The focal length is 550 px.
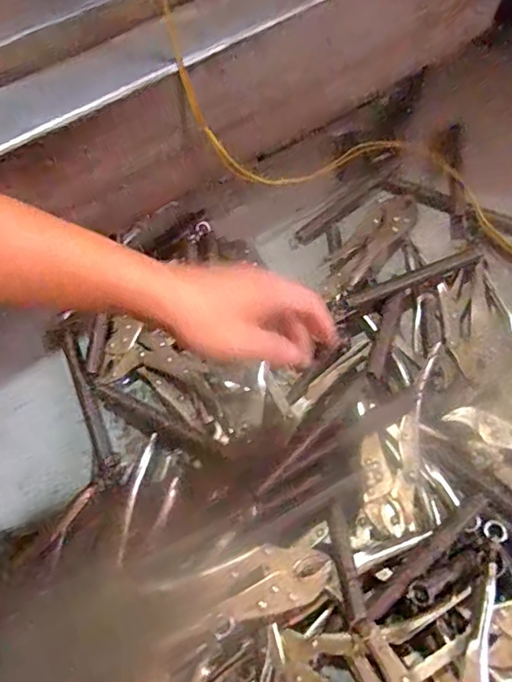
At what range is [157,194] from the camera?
673 mm

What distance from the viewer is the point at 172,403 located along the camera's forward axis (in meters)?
0.659

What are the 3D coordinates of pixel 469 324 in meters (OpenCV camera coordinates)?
(0.274, -0.021, 0.700)

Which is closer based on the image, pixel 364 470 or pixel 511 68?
pixel 364 470

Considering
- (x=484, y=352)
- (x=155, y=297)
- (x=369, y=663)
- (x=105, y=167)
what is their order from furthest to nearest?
(x=484, y=352) → (x=105, y=167) → (x=369, y=663) → (x=155, y=297)

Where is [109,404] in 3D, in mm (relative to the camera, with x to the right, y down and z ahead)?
(-183, 79, 682)

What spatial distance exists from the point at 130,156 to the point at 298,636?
1.755ft

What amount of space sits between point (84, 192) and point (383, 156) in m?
0.437

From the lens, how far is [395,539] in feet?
1.867

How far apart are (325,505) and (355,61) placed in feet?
1.714

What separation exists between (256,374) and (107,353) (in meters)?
0.195

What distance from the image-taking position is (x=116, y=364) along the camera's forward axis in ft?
2.270

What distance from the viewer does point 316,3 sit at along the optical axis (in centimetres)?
58.7

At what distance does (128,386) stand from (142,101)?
13.09 inches

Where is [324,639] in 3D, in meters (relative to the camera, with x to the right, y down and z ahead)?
(0.068, 0.297, 0.544)

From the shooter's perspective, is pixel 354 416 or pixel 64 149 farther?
pixel 354 416

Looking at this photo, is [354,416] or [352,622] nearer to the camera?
[352,622]

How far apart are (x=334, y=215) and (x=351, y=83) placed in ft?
0.574

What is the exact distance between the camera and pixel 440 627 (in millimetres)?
518

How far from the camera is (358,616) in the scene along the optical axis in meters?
0.545

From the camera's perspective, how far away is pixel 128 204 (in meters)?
0.664

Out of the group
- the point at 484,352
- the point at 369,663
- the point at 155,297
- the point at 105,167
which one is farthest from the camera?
the point at 484,352

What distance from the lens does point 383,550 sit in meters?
0.565
